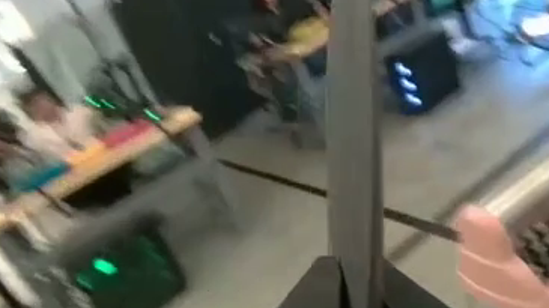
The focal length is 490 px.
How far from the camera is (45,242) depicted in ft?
8.013

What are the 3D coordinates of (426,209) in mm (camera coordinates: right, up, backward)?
(790, -289, -2459)

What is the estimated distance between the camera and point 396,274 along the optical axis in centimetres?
9.1

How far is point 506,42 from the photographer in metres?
4.076

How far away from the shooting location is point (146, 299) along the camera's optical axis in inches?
103.32

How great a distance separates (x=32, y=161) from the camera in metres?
2.678

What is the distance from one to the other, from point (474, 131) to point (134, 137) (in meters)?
2.037

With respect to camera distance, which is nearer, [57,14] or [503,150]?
[503,150]

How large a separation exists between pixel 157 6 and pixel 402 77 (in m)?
2.157

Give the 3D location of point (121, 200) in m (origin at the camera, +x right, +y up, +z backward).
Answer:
(-0.823, -0.258, -2.698)

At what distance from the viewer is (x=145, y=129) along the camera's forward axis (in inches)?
103.45

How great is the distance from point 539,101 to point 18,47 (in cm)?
374.3

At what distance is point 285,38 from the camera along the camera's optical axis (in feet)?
13.918

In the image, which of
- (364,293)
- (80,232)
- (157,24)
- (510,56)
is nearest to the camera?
(364,293)

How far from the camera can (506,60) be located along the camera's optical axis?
3934 mm

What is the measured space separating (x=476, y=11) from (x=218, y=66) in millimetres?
2401

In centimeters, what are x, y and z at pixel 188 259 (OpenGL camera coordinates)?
(-54.6, -68.3, -314.9)

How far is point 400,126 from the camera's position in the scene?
11.972 feet

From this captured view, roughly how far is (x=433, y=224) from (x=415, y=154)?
89.2 cm

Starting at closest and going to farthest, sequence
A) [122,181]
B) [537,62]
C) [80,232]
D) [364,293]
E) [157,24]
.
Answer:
[364,293] → [80,232] → [122,181] → [537,62] → [157,24]

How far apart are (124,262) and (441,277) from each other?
5.259 feet

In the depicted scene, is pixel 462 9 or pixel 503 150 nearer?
pixel 503 150

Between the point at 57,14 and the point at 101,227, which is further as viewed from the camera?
the point at 57,14
